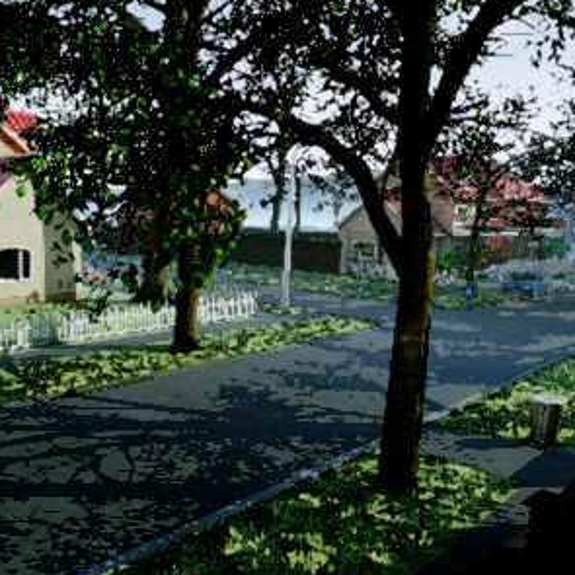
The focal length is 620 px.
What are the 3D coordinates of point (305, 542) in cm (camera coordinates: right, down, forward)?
(21, 372, 912)

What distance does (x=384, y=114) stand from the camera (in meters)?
10.8

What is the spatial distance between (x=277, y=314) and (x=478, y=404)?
43.8 ft

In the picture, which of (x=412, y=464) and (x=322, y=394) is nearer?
(x=412, y=464)

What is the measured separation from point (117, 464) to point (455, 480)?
6166 mm

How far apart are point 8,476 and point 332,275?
3810 centimetres

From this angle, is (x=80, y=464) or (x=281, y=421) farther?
(x=281, y=421)

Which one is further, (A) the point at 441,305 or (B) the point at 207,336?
(A) the point at 441,305

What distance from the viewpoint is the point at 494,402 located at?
57.3ft

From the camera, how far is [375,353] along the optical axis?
2277 centimetres

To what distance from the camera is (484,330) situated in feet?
95.8

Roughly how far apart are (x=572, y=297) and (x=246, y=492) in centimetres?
3830

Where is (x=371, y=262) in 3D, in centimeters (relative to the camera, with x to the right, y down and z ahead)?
(613, -187, 5129)

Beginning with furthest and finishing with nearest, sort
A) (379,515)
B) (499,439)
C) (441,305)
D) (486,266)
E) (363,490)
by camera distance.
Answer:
(486,266), (441,305), (499,439), (363,490), (379,515)

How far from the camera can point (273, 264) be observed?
170ft

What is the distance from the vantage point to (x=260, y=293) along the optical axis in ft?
122

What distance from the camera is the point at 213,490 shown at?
10676mm

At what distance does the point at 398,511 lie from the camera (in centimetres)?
1030

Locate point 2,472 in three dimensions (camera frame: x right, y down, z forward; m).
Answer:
(-5.10, 3.34, 10.34)

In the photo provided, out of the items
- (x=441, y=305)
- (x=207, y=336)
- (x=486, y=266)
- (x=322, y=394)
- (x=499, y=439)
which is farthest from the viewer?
(x=486, y=266)

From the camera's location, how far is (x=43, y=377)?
16.1m

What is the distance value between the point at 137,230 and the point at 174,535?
4.86m

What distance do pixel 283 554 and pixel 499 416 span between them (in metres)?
8.81
